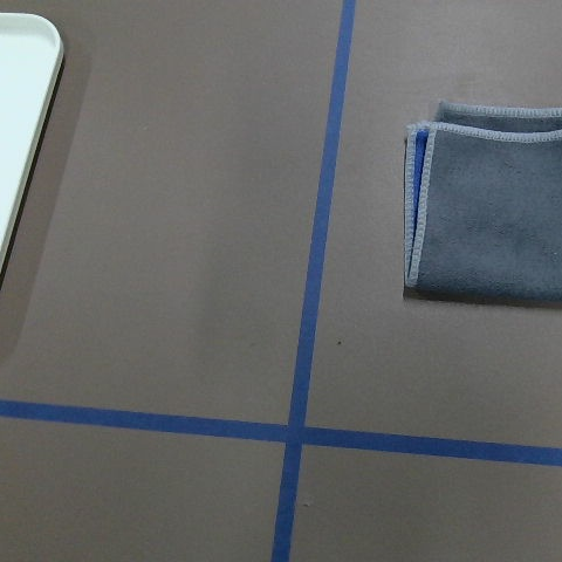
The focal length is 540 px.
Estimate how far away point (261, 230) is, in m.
0.359
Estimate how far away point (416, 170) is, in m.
0.363
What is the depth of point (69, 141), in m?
0.385
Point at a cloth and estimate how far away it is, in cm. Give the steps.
Position in the image: (513, 199)
Edges: (504, 302), (512, 107)
Span in pixels = √((512 - 504)² + (302 - 107)²) = 195 px
True span ≈ 13.4 cm
Depth = focal length · true span / span in pixels = 540 · 13.4 / 195 = 37.1 cm
